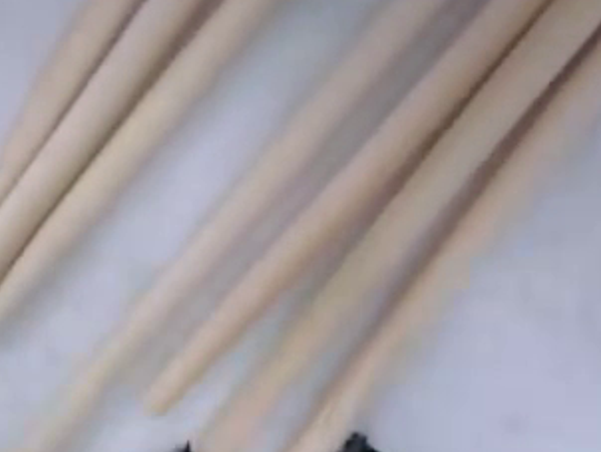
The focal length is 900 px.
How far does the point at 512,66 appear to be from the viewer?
123mm

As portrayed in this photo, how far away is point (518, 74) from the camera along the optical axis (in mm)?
123

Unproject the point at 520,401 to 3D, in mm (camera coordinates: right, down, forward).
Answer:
(32, 26, 132)

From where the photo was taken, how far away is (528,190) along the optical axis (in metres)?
0.126

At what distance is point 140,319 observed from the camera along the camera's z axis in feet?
0.462

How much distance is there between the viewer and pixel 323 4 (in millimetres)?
132

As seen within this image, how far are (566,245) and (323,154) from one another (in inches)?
1.45

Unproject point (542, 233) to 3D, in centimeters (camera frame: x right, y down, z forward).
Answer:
(3.4, 0.1, 12.9)

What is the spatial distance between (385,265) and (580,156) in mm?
30

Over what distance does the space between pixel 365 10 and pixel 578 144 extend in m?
0.035

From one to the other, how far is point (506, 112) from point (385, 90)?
0.018 m

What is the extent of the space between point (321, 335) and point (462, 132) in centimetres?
3.5

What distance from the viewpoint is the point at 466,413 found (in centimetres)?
13.4

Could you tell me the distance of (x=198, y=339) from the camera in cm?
13.9

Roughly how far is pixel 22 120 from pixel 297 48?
4.5cm

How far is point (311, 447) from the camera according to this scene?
0.135m

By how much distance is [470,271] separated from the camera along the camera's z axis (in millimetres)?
130

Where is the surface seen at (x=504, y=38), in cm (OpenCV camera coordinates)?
(2.7, -2.4, 12.4)
